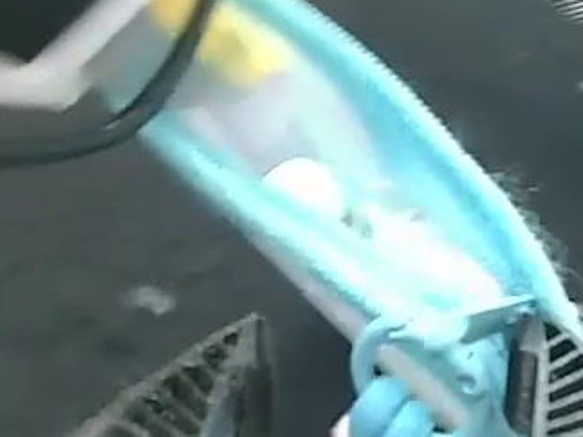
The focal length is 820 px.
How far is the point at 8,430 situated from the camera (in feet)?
0.910

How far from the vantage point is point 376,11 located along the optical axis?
473 millimetres

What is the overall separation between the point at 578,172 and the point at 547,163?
0.051 feet

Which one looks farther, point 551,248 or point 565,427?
point 551,248

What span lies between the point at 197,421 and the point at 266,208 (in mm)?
67

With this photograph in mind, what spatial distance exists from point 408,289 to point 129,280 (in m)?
0.185

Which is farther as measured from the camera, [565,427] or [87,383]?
[87,383]

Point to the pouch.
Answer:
(356, 206)

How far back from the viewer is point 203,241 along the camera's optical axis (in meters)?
0.339

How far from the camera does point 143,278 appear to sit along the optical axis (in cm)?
32.3

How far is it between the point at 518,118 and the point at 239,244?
0.574 feet

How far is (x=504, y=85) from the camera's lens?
43.9 cm

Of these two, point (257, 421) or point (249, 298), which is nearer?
point (257, 421)

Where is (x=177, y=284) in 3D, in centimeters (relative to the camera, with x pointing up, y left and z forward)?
(-2.6, 4.4, 32.3)

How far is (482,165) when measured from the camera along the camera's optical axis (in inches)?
15.52

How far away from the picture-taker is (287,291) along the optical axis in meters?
0.328

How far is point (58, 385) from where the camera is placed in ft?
0.950

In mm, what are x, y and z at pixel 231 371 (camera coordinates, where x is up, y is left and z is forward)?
(-23, 9, 122)
